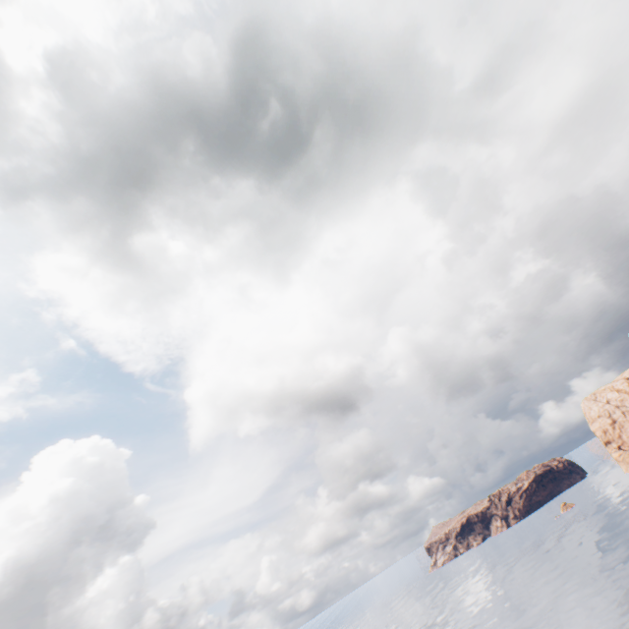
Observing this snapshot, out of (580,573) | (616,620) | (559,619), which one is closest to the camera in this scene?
(616,620)

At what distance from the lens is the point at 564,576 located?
230 ft

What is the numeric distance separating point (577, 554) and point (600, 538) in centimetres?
740

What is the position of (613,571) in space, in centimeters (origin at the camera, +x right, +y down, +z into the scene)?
(5653, 4855, 5941)

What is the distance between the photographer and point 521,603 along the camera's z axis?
7012 centimetres

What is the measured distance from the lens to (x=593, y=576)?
62.4 metres

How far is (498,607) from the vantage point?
7562 cm

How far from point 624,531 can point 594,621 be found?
1475 inches

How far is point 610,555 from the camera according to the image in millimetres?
65875

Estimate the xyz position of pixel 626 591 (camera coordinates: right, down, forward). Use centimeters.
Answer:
(5085, 4508, 5125)

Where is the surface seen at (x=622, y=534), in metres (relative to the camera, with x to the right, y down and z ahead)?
(70.84, 50.51, 72.31)

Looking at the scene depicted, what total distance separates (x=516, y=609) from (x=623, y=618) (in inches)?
1229

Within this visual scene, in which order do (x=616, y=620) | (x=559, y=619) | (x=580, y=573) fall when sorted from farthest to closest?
1. (x=580, y=573)
2. (x=559, y=619)
3. (x=616, y=620)

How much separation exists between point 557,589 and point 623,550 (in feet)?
50.8

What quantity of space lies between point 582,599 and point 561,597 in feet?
21.7

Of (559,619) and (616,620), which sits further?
(559,619)

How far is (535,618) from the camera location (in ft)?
199

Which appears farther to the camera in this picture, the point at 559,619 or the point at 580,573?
the point at 580,573

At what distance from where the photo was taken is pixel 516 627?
61.8 m

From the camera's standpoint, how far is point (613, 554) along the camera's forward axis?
6550 centimetres

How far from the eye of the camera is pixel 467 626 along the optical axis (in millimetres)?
76438

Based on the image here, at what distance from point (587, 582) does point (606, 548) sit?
14.3 meters
